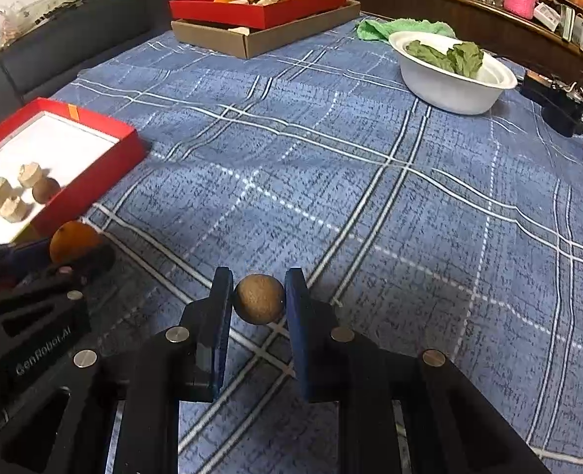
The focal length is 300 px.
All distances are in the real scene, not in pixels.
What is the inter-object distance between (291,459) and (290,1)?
19.43 inches

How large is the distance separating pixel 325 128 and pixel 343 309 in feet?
0.515

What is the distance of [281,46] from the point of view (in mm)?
377

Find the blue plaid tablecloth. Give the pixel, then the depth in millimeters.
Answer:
[409,205], 191 millimeters

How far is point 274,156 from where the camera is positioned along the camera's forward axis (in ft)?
0.721

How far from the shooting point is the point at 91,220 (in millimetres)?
185

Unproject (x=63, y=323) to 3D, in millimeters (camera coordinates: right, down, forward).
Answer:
(-84, 36, 87)

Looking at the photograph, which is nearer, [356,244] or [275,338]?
[275,338]

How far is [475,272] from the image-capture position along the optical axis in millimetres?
160

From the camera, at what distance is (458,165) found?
0.701 feet

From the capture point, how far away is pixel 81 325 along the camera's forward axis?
0.096 meters

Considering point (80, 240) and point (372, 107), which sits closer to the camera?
point (80, 240)

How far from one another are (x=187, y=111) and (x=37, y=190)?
16.3 centimetres

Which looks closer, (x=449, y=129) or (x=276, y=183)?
(x=276, y=183)

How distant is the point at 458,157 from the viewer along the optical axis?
220 mm

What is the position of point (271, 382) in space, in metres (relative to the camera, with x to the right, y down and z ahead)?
(-0.008, 0.068, 0.129)

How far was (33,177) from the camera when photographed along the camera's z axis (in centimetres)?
20.0

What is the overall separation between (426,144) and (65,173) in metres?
0.321
